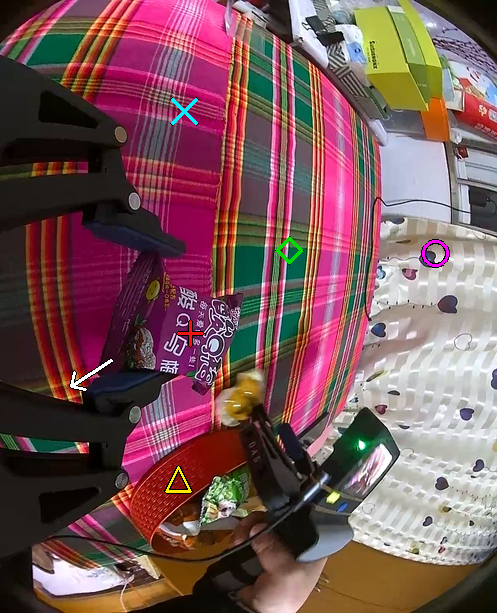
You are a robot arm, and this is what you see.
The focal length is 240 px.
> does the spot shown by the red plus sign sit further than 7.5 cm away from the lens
Yes.
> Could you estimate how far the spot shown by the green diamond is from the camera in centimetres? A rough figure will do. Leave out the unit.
25
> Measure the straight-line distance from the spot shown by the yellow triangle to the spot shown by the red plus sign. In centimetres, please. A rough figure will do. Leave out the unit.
17
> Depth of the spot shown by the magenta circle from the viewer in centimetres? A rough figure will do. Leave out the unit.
41
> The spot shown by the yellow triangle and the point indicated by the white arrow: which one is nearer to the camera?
point indicated by the white arrow
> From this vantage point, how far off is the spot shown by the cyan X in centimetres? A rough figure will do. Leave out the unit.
13
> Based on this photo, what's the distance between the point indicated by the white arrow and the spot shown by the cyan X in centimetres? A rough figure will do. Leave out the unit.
21
